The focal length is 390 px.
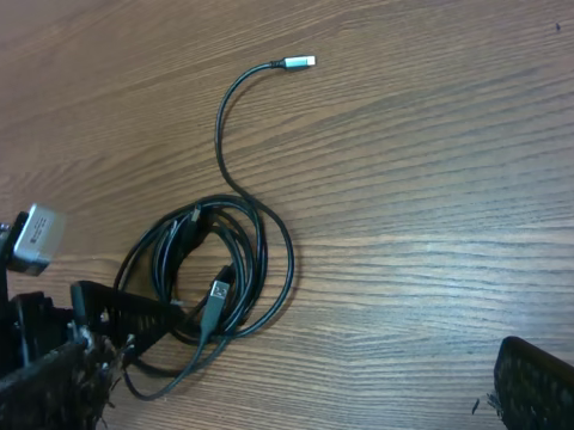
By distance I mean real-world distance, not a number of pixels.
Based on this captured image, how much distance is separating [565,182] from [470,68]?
0.115 m

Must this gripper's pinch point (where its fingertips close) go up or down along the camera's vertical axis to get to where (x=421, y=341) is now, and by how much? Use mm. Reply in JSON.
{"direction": "down", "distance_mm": 53}

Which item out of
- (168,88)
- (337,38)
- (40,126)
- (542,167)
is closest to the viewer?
(542,167)

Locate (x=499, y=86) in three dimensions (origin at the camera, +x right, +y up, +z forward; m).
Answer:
(0.162, 0.098, 0.285)

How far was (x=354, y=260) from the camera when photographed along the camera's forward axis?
300 mm

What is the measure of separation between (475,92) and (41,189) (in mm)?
518

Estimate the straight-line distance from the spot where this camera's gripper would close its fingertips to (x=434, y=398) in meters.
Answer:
0.201

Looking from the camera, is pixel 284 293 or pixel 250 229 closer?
pixel 284 293

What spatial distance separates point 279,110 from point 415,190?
15.7 centimetres

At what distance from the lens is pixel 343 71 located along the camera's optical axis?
1.157 feet

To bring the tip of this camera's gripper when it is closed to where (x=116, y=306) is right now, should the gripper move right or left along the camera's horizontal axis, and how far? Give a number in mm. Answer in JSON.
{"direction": "left", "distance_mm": 121}

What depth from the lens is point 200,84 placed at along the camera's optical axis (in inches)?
17.12

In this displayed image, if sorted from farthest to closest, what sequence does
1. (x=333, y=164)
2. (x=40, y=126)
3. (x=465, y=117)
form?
(x=40, y=126)
(x=333, y=164)
(x=465, y=117)

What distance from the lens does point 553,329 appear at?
0.756 ft

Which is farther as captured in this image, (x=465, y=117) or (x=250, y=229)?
(x=250, y=229)

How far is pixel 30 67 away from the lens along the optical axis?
2.030 feet

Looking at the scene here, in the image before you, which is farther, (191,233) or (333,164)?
(191,233)

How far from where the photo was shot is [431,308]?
0.266m

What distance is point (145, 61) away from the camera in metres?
0.492

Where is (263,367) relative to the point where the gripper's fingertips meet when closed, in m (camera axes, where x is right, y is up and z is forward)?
(-0.023, -0.087, 0.217)

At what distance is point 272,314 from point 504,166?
208 mm

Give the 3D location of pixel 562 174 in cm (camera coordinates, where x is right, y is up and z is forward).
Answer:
(18.6, 2.7, 25.0)

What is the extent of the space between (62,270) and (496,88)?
1.555 feet

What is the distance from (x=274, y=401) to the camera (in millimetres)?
300

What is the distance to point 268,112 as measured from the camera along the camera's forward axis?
1.244 feet

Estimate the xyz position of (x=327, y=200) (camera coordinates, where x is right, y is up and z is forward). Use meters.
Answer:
(0.034, 0.013, 0.325)

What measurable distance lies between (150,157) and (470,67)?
33.3 centimetres
